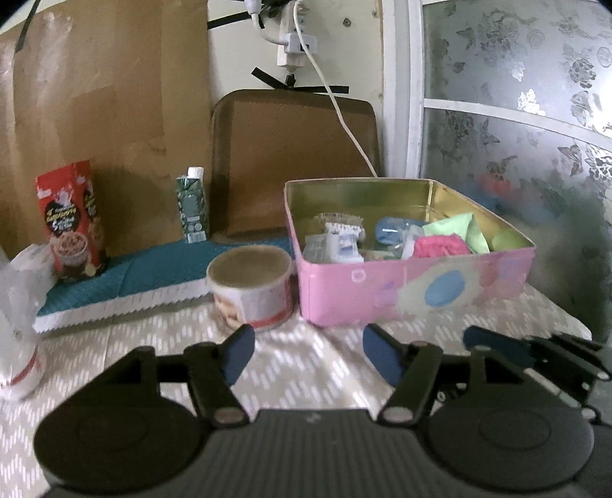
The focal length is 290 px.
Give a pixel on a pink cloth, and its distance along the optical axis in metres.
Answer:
(440,246), 0.275 metres

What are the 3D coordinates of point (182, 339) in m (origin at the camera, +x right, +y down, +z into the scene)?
(-0.127, 0.073, 0.250)

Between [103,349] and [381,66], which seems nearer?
[103,349]

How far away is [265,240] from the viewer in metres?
0.443

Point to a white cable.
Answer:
(341, 119)

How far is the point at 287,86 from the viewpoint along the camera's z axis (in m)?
0.479

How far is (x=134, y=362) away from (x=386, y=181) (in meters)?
0.520

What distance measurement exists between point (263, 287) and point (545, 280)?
49.8cm

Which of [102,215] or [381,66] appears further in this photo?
[381,66]

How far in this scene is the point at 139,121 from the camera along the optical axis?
38.3cm

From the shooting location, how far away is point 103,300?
11.86 inches

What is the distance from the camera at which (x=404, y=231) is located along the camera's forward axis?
0.353 meters

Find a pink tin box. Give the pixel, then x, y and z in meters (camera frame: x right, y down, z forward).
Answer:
[413, 285], at (0.093, 0.021, 0.253)

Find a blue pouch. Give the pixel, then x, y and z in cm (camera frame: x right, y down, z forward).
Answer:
[390,230], at (10.9, -4.7, 39.0)

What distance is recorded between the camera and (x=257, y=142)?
48.9 centimetres

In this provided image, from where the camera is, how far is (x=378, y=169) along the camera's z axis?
2.052 feet

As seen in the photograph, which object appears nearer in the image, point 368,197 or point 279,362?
point 279,362

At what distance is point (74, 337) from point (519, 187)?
0.710 metres

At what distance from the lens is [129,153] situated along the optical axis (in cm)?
40.0

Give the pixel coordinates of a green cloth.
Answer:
(461, 230)

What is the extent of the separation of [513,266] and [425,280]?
126 millimetres

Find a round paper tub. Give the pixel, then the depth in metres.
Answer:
(251,284), 0.245 metres

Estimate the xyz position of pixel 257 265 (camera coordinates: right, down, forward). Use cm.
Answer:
(-5.4, 0.2, 27.0)
